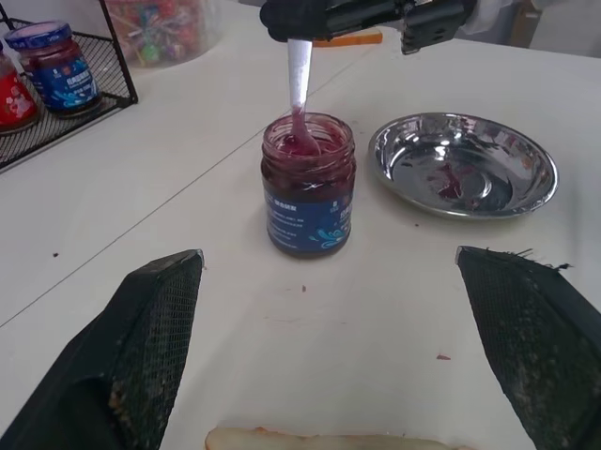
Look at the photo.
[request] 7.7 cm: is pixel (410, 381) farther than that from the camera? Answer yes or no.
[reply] Yes.
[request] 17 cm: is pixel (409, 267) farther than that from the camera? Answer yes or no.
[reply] Yes.
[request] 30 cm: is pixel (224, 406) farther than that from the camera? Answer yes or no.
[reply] No.
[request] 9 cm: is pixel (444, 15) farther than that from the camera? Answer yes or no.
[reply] Yes.
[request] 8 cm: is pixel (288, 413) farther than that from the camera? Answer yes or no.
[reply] Yes.
